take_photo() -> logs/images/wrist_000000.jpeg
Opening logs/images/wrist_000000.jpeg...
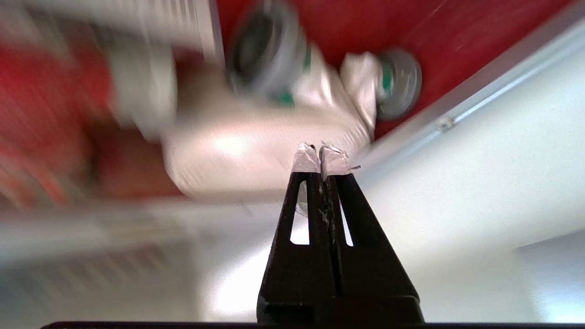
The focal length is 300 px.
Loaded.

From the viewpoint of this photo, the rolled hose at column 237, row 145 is 34.4 centimeters away.
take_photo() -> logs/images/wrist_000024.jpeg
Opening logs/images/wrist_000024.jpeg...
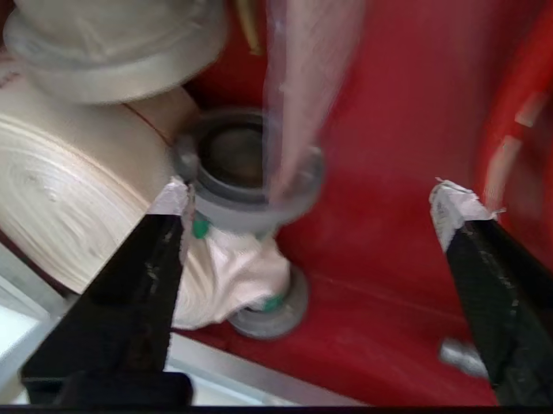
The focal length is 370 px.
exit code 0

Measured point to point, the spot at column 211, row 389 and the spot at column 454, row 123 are 31.4 centimeters apart.
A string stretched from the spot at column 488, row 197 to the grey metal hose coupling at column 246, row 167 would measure 15.0 centimeters.
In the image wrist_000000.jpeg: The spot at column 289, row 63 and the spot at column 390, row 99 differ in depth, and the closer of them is the spot at column 289, row 63.
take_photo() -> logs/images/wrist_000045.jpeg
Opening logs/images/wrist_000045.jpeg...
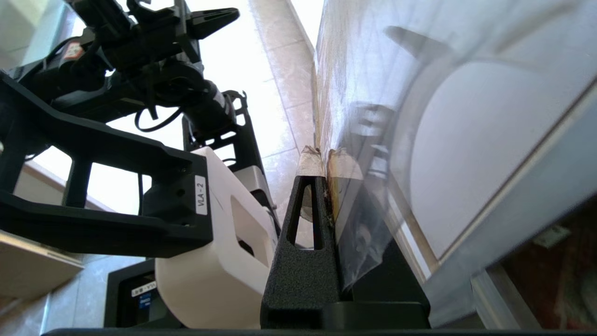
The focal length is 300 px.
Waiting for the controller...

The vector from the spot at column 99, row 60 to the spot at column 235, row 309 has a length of 38.0 centimeters.
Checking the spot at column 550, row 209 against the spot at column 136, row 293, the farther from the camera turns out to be the spot at column 136, row 293.
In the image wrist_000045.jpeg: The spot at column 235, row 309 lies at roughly 28.0 centimeters from the camera.
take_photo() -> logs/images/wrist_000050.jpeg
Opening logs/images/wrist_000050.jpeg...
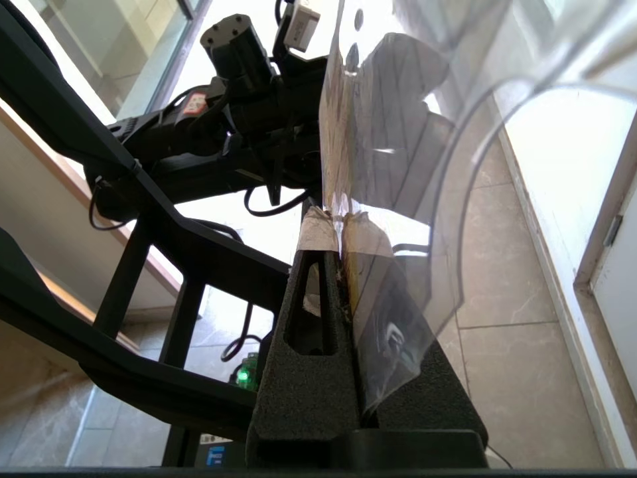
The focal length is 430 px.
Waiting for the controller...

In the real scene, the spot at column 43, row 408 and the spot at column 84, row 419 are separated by 19.8 centimeters, point to point.
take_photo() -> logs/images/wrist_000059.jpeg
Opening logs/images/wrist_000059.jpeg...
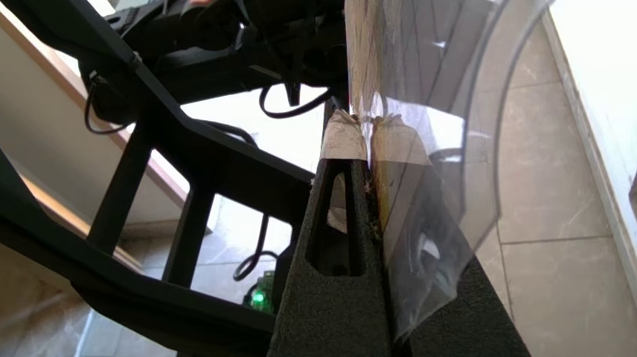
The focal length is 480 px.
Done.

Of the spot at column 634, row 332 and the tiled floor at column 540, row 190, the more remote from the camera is the tiled floor at column 540, row 190.
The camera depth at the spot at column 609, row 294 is 125.4 centimeters.
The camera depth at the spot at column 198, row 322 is 18.1 centimeters.
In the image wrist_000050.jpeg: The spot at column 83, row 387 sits 143.2 centimeters from the camera.
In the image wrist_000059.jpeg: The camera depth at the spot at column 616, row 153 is 117.0 centimeters.
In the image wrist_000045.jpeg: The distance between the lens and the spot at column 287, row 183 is 153.6 centimeters.
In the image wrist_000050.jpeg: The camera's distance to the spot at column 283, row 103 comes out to 42.2 centimeters.
